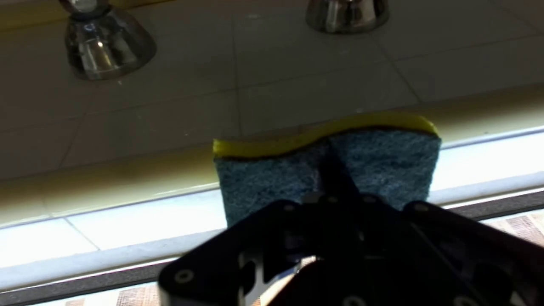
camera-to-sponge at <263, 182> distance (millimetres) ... 164
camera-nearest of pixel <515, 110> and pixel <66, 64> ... pixel <515, 110>
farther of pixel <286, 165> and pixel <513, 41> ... pixel <513, 41>
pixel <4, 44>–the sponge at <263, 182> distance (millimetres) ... 343
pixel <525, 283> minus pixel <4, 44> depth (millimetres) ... -234
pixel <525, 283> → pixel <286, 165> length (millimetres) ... 100
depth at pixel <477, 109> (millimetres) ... 178
